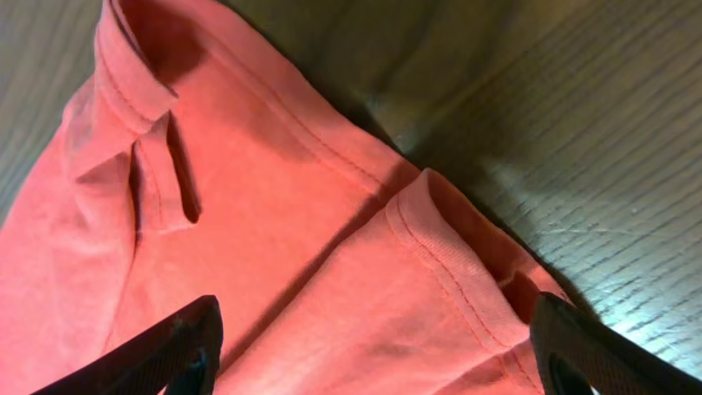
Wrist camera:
how far till the fingertips are even with the coral cloth near (x=210, y=188)
a. 34 mm
b. 71 mm
b
Say whether the arm needs to shift left or right to align with the coral cloth near (x=210, y=188).
a. right
b. left
b
How much up or down, in end-effector terms, separates the jaws' aim from the coral cloth near (x=210, y=188)?
4 mm up
